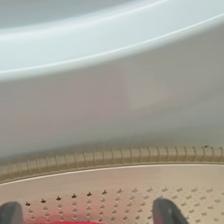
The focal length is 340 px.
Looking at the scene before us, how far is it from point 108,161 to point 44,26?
101 mm

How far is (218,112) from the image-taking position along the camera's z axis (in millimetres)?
227

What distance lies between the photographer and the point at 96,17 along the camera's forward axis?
14.3 cm

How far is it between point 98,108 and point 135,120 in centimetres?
3.1

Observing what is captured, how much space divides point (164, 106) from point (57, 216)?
12.7 cm

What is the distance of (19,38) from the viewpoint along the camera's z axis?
0.459 feet

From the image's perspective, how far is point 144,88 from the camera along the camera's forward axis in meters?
0.17

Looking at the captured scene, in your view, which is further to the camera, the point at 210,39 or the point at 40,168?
the point at 40,168

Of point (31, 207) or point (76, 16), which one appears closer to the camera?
point (76, 16)

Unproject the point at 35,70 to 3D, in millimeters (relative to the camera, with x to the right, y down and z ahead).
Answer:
(-33, -17, 142)

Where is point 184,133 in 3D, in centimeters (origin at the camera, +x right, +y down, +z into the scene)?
(5.0, 1.6, 24.1)

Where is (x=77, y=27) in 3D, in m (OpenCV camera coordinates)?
(-0.015, -0.034, 0.143)

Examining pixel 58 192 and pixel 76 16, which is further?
pixel 58 192

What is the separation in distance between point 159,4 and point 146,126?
89 millimetres

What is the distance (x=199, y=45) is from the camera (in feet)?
0.51

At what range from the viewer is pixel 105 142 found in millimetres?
222

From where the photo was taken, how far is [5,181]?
20.1cm

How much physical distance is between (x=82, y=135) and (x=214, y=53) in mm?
87

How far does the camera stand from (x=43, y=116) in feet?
0.57

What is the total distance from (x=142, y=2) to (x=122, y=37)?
0.02 meters

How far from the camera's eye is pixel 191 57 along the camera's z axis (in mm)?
161
